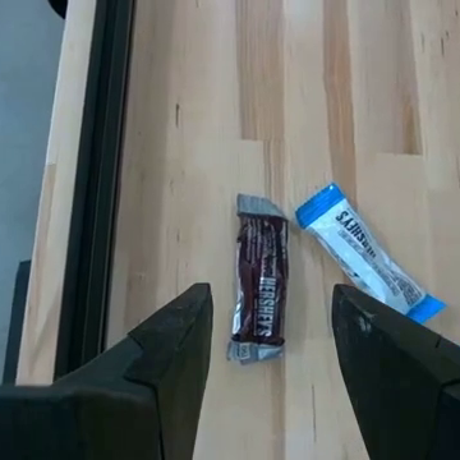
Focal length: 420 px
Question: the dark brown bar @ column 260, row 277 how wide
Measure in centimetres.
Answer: ~2.6 centimetres

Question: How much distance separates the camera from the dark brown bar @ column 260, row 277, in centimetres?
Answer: ~22.0 centimetres

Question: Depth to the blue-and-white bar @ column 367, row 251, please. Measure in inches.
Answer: ~8.7 inches

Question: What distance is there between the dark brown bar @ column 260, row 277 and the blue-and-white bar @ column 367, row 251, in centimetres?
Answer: ~5.9 centimetres

